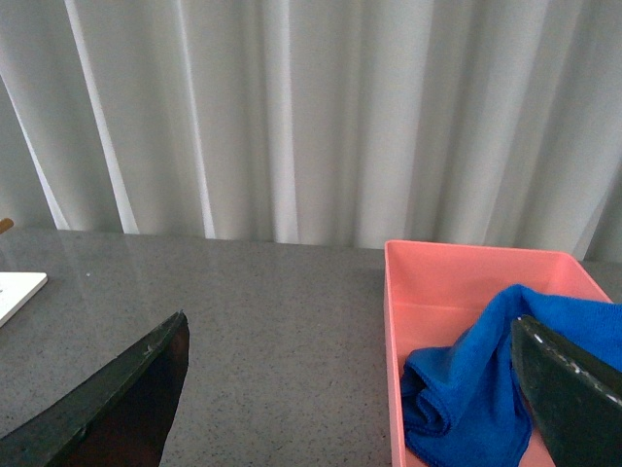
**Question:** Depth of the blue towel @ (476,390) minus depth of the spot at pixel (538,388), in millimeters?
**Answer:** About 311 mm.

**Question:** Is it the case that the spot at pixel (41,427) lies farther from the camera than the salmon-pink bin @ (466,277)? Return a boolean.
**Answer:** False

**Question:** distance from camera to the spot at pixel (453,341), in millimeters?
**Answer:** 511 mm, roughly.

**Question:** Guess how far the spot at pixel (508,266) is from the lens. (in millimeters)
**Answer:** That's 527 mm.

**Question:** Is the spot at pixel (481,425) more remote from the camera than the spot at pixel (355,314)? Return a boolean.
**Answer:** False

**Question:** Work out how far the spot at pixel (431,357) is from the camera's viewpoint. (in millimeters)
**Answer:** I'd say 425 mm.

